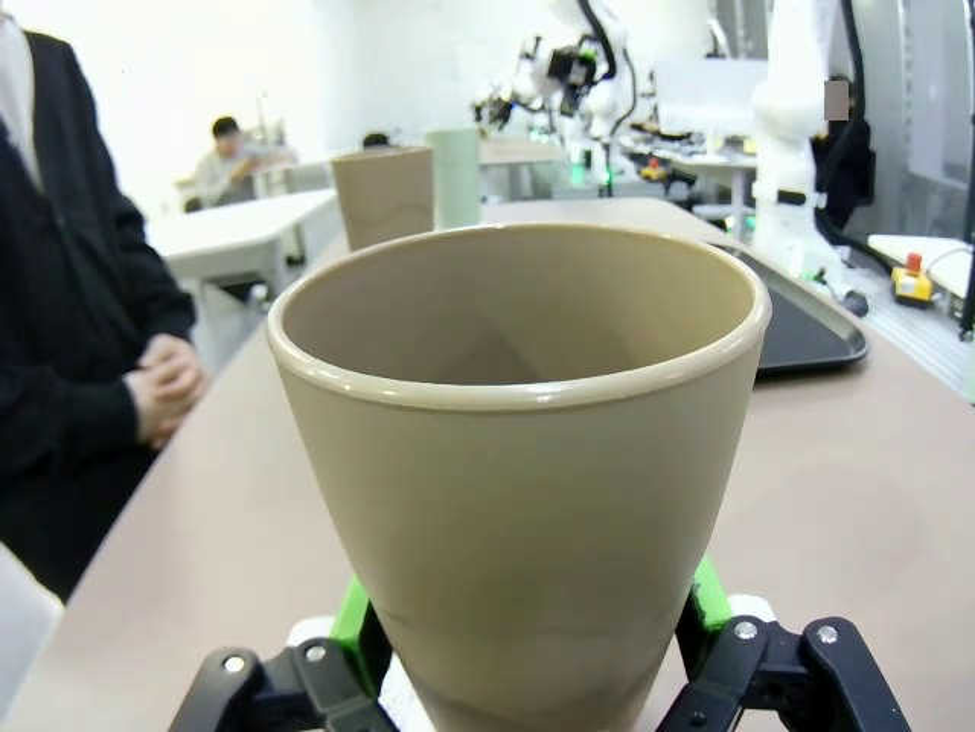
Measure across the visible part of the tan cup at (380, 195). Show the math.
True size: about 7.8 cm
Endpoints: (339, 205), (433, 183)
Size in pixels = sqrt((433 - 339)^2 + (205 - 183)^2) = 97 px
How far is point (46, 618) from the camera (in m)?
0.992
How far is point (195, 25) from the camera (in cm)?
301.4
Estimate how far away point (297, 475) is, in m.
0.313
